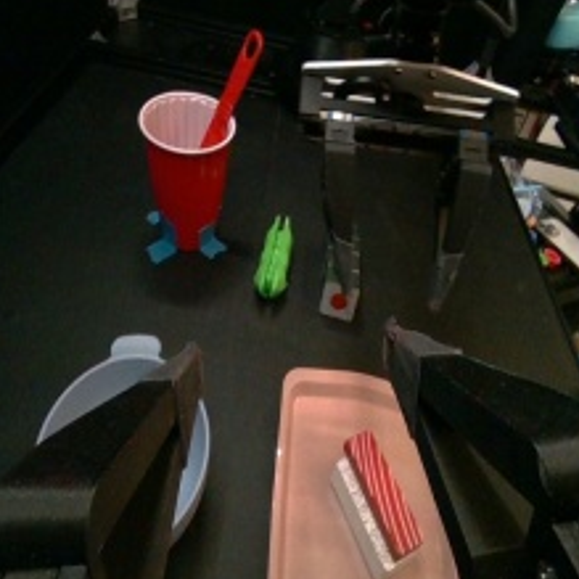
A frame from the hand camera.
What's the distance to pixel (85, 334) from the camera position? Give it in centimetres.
39.9 cm
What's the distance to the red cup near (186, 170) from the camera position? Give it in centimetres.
43.2 cm
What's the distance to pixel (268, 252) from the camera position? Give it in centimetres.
47.7 cm
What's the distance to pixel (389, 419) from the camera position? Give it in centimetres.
39.5 cm
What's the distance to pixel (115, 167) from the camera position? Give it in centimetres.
55.4 cm
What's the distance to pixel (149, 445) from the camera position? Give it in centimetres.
9.6 cm
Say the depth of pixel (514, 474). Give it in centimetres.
8.2 cm
